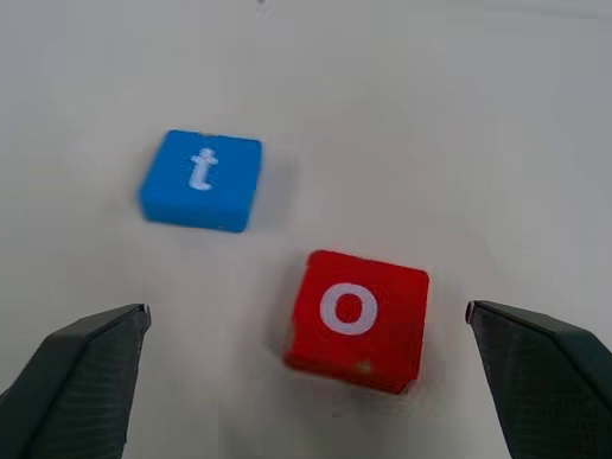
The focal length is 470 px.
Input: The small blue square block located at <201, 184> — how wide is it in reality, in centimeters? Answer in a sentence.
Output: Side to side, the width of the small blue square block located at <201, 184> is about 3.3cm.
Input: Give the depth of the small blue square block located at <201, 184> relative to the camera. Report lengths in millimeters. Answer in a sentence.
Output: The small blue square block located at <201, 184> is at a depth of 138mm.
